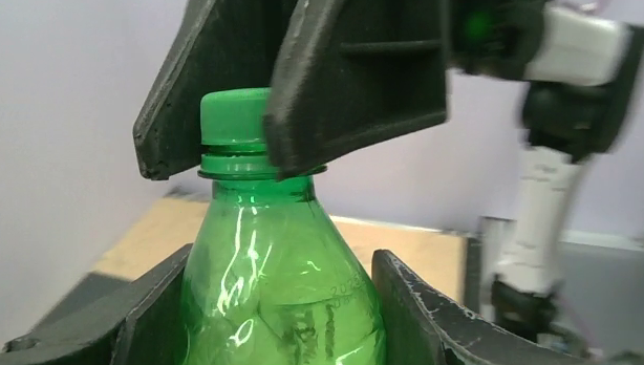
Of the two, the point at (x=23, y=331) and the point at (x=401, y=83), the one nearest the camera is the point at (x=401, y=83).
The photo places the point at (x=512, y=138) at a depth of 82.0 cm.
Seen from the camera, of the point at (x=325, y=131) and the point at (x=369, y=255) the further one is the point at (x=369, y=255).
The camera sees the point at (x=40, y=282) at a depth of 77.1 cm.
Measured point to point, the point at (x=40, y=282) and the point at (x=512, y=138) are 87.2 cm apart.
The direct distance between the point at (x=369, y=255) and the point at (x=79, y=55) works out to 63.8 cm.
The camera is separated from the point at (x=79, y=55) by 77.9 cm.
